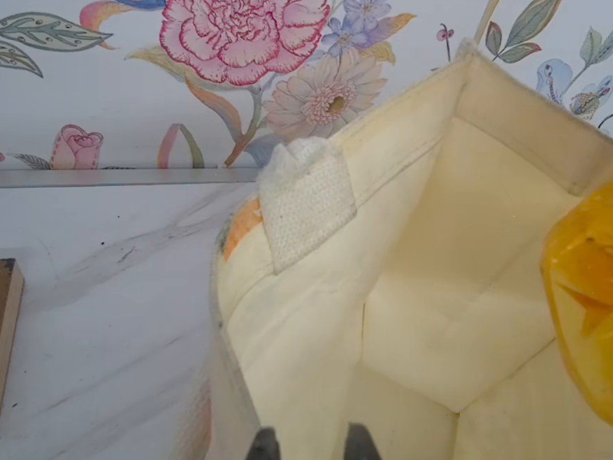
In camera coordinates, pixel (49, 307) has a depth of 40.3 centimeters.
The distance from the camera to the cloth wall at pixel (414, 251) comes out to 24.9 centimeters.
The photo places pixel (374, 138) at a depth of 16.8 centimeters.
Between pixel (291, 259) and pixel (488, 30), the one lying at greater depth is pixel (488, 30).
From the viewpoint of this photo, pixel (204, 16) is 41.1 centimeters away.
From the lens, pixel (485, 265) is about 24.0 centimeters away.
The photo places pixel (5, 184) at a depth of 48.0 centimeters.
